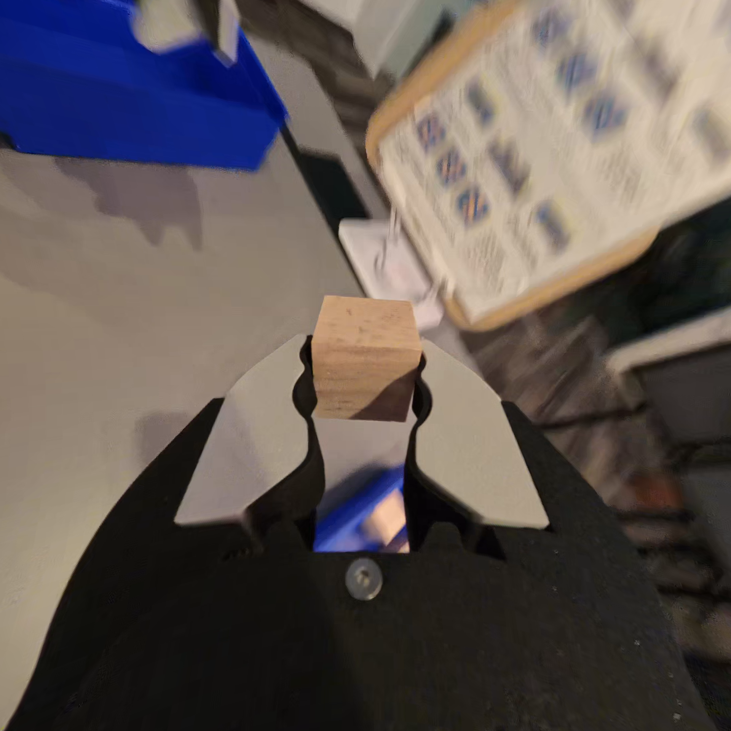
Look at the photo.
**Work out how far point x=32, y=213 is from the camera's viewpoint. (in centimetres) Digits only.**
29.6

**Work out how far the wood-framed printed board at x=534, y=150 is from the camera's viewpoint. (in centimetres) Digits only.**
34.9

**Work out how far point x=76, y=183 is from the camera's viewpoint. (in centimetres) Digits only.**
32.8

**Work out how far point x=422, y=288 is from the camera's viewpoint. (in centimetres) Digits only.**
59.7

**Work out how far point x=430, y=9 is from the camera's viewpoint. (in centimetres) Digits only.**
252.4

**Work out how far point x=611, y=65 is from the camera's viewpoint. (in centimetres) Digits only.**
31.6

**Estimate depth: point x=409, y=34. (in centimetres) Digits only.**
266.3

